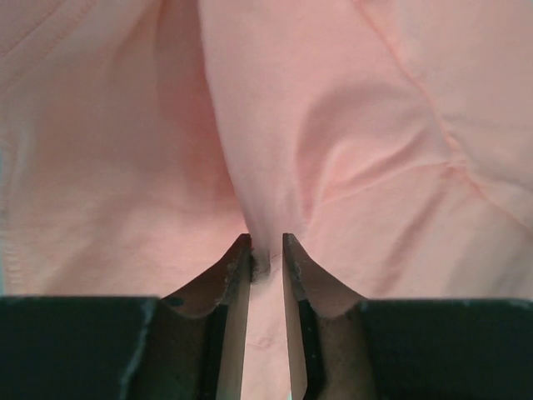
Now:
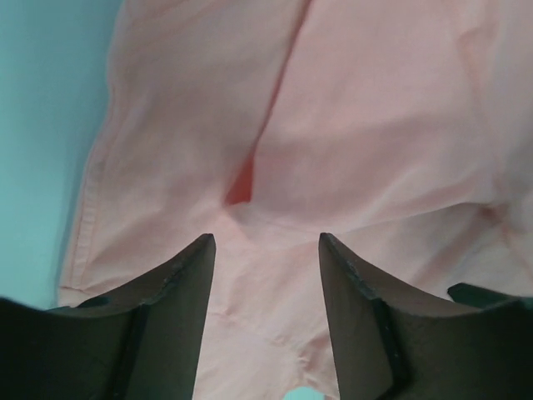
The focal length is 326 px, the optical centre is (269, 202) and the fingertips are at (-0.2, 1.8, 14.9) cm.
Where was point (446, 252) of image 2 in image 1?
[418, 220]
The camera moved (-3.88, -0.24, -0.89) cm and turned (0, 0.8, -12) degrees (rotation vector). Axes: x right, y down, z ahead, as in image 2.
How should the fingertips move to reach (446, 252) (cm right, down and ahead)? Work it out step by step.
In image 1: (418, 220)
Lens distortion: small
With the camera's turn undone = (418, 220) rotated by (0, -0.8, 12) degrees = (406, 250)
Disparity in x = 406 − 446 = -40 px
Pixels from centre = 406 − 269 = 137 px
Depth = (focal length × move right − pixels from centre × move ahead) ÷ disparity = (326 × (-3.88) − 137 × (-0.89)) ÷ (-40) = (-1264.88 − (-121.93)) ÷ (-40) = -1142.95 ÷ (-40) = 28.6 cm
Right of the camera ≈ 15.8 cm
Down from the camera ≈ 4.4 cm
Offset = (right, down, depth) − fingertips = (15.8, 4.4, 28.6) − (-0.2, 1.8, 14.9) = (16.0, 2.6, 13.7) cm
If I closed now, would that point be between the fingertips? no
